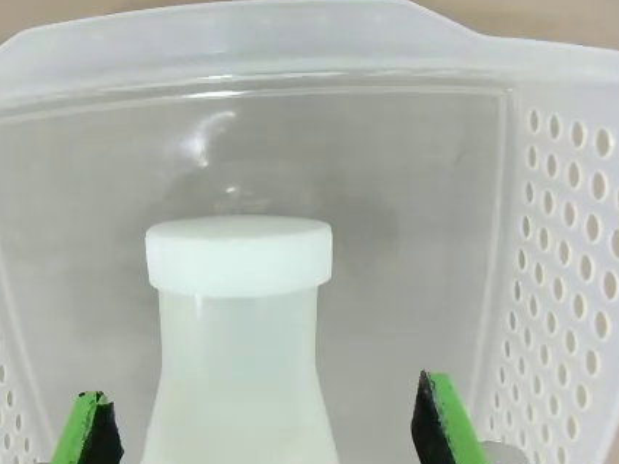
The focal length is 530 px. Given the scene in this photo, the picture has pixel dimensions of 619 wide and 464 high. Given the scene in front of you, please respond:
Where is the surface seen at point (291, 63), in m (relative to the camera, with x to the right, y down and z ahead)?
(-0.003, -0.031, 0.093)

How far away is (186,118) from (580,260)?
0.128m

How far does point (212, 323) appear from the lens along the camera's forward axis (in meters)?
0.127

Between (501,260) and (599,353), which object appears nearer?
(599,353)

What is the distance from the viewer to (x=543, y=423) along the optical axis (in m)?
0.161

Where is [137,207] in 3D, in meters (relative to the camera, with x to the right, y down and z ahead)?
(-0.057, -0.009, 0.171)

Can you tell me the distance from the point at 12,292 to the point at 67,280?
0.024m

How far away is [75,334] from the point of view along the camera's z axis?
184 millimetres

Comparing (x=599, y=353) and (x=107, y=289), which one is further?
(x=107, y=289)

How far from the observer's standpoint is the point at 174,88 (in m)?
0.159

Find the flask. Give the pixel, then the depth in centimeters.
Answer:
(238, 352), 12.8 centimeters

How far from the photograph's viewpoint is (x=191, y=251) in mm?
125

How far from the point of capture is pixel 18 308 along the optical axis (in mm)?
177

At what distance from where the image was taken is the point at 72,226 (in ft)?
0.559

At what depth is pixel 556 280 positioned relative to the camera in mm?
157

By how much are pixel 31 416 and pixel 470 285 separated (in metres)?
0.185

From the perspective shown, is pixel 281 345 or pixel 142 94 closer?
pixel 281 345

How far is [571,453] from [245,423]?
103mm
